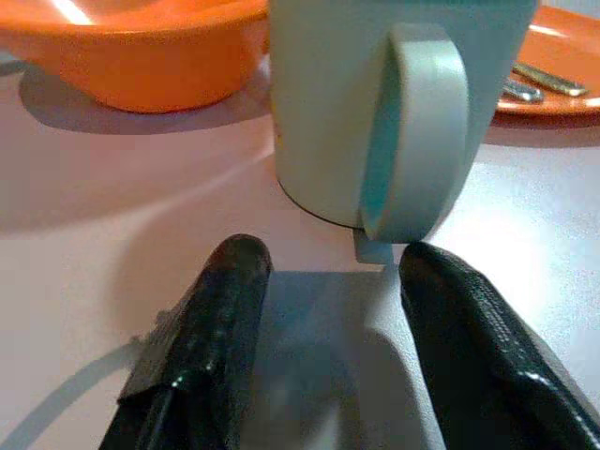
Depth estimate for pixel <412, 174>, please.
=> 8.2 centimetres
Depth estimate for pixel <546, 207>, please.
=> 14.3 centimetres
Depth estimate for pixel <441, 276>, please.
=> 8.1 centimetres
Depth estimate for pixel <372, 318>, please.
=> 11.0 centimetres
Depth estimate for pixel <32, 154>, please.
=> 16.5 centimetres
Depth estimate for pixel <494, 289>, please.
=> 7.3 centimetres
